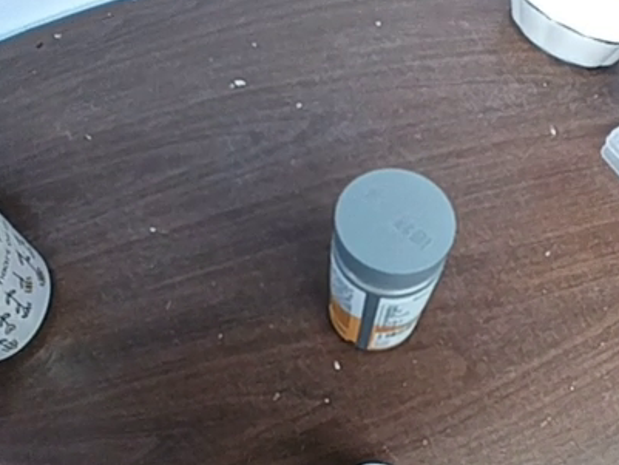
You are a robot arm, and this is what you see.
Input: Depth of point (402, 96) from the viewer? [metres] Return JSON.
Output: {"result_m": 0.393}
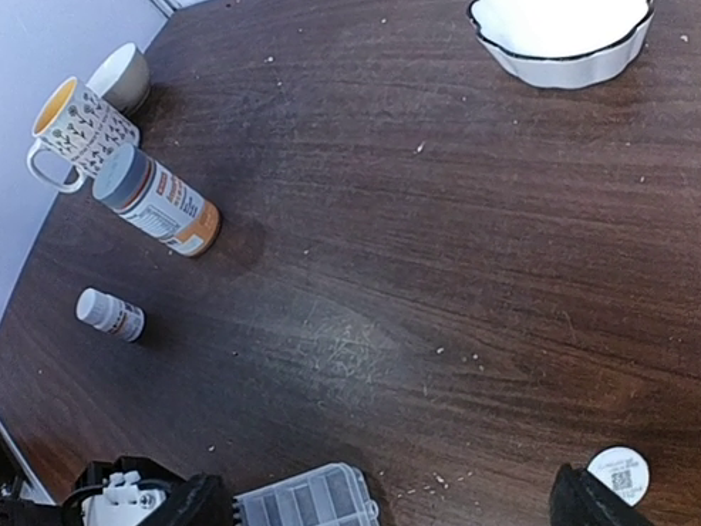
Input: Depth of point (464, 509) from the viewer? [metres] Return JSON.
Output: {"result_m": 0.231}
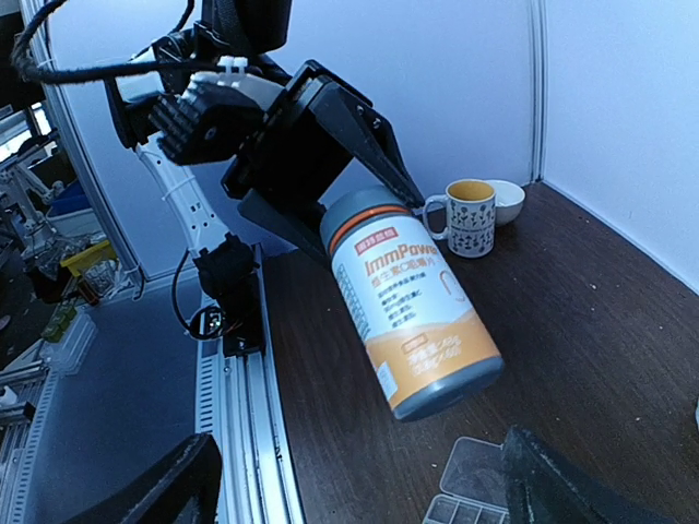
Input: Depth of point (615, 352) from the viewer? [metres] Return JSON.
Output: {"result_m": 0.426}
